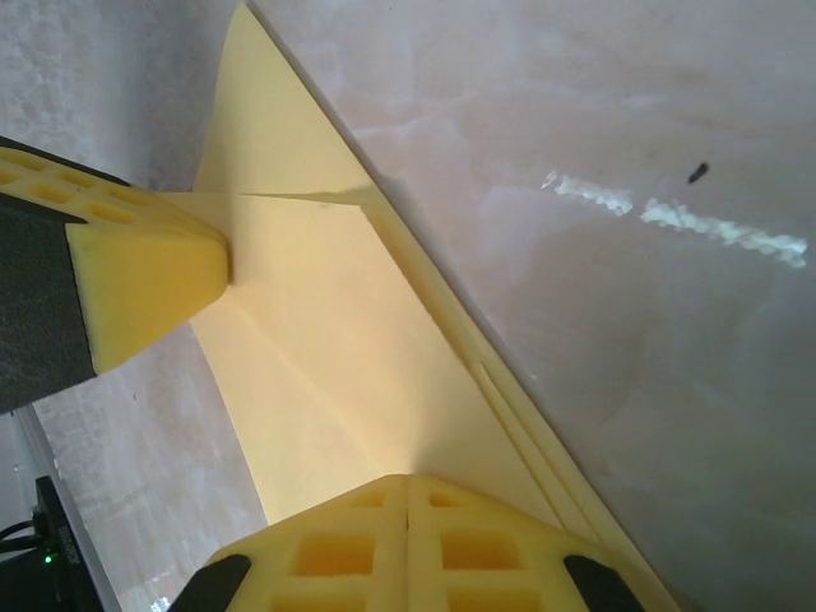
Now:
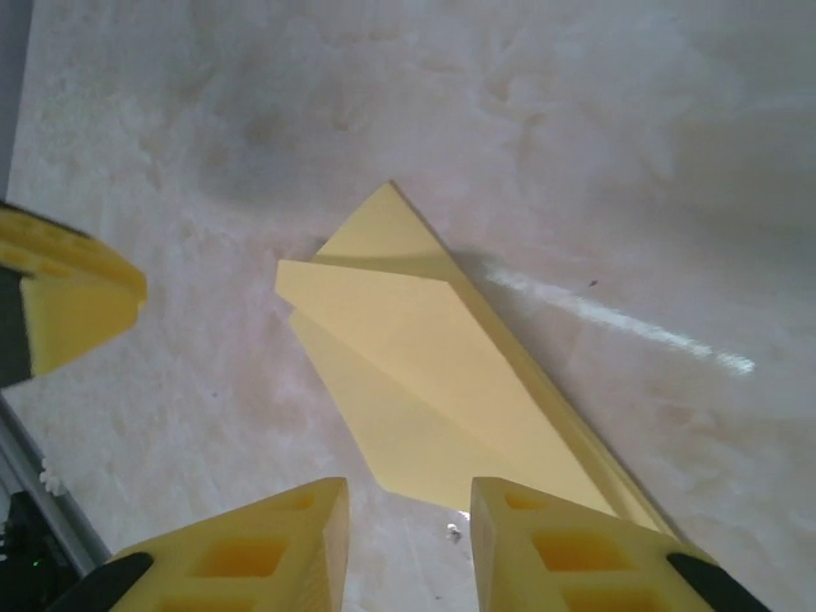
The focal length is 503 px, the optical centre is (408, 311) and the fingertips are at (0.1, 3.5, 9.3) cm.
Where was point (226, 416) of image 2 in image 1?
[145, 425]
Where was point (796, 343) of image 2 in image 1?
out of view
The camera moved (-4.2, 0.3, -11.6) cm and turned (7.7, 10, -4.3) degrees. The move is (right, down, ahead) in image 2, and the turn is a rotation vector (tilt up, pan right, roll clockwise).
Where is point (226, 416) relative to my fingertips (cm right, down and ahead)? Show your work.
Same point in image 1: (145, 425)
Lens distortion: small
Corrected for the turn = (145, 425) rotated by (-7.7, -10, 4.3) degrees = (-6, 491)
Parallax in x = -6 - 226 = -232 px
Pixels from centre = -6 - 408 = -414 px
Depth = (focal length × move right - pixels from centre × move ahead) / parallax = (503 × (-4.2) - (-414) × (-11.6)) / (-232) = (-2112.6 - 4802.4) / (-232) = -6915 / (-232) = 29.8 cm
Right of the camera = (x - centre x) × depth / focal length = (226 - 408) × 29.8 / 503 = -10.8 cm
Down from the camera = (y - centre y) × depth / focal length = (416 - 311) × 29.8 / 503 = 6.2 cm
From the fingertips = (right, down, depth) - fingertips = (-10.8, 6.2, 29.8) - (0.1, 3.5, 9.3) = (-10.9, 2.7, 20.5) cm
If I closed now, would that point be between the fingertips? no
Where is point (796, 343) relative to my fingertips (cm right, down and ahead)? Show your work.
Same point in image 1: out of view, so can't triangulate
Estimated depth ≈ 14.4 cm
Right of the camera ≈ 11.3 cm
Down from the camera ≈ 0.9 cm
From the fingertips = (right, down, depth) - fingertips = (11.3, 0.9, 14.4) - (0.1, 3.5, 9.3) = (11.2, -2.6, 5.1) cm
If I closed now, would that point be between the fingertips? no
